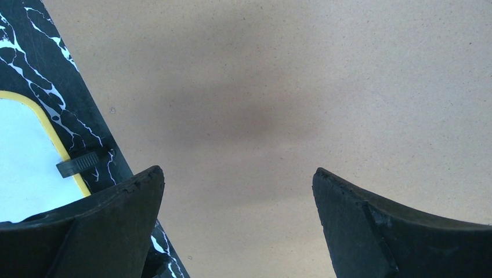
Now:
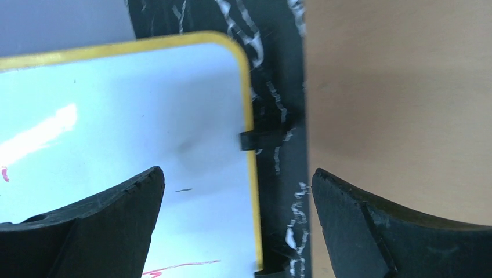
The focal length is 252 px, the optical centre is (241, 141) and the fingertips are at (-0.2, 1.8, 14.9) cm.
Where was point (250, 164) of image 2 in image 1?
[81, 186]
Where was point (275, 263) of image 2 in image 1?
[152, 270]
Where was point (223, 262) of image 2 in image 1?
out of view
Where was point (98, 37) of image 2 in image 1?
out of view
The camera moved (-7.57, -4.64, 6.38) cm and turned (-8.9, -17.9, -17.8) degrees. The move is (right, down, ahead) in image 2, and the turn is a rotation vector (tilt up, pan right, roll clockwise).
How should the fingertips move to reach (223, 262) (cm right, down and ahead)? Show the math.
Same point in image 1: out of view, so can't triangulate
Depth by eye ≈ 23.6 cm
Right of the camera ≈ -1.7 cm
Down from the camera ≈ 11.5 cm
Offset = (right, down, depth) - fingertips = (-1.7, 11.5, 23.6) - (-0.2, 1.8, 14.9) = (-1.5, 9.7, 8.7) cm
Between the fingers? no
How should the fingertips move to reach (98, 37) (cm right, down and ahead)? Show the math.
Same point in image 1: out of view, so can't triangulate
Depth by eye ≈ 23.8 cm
Right of the camera ≈ -13.7 cm
Down from the camera ≈ -10.0 cm
Offset = (right, down, depth) - fingertips = (-13.7, -10.0, 23.8) - (-0.2, 1.8, 14.9) = (-13.5, -11.8, 8.9) cm
Between the fingers? no
